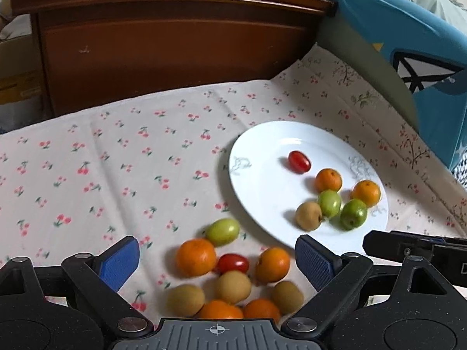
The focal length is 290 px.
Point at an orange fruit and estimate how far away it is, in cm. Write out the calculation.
Position in the image: (197, 258)
Opposite edges: (176, 262), (215, 252)
Size in the image = √((215 - 176)² + (262 - 252)²) = 40 px
Real size ≈ 3.3 cm
Depth = focal length × real size / size in the image = 290 × 3.3 / 40 = 23.9 cm
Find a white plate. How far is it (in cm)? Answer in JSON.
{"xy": [268, 188], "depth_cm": 31.4}
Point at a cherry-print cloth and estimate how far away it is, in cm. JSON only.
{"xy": [58, 188], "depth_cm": 26.9}
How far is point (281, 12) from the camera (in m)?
0.407
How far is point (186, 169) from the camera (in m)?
0.319
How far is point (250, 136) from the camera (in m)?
0.357
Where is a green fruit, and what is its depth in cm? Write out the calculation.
Position in the image: (222, 232)
Opposite edges: (216, 221), (230, 242)
Size in the image = √((230 - 216)² + (242 - 221)²) = 25 px
Real size ≈ 2.3 cm
Depth = focal length × real size / size in the image = 290 × 2.3 / 25 = 26.7 cm
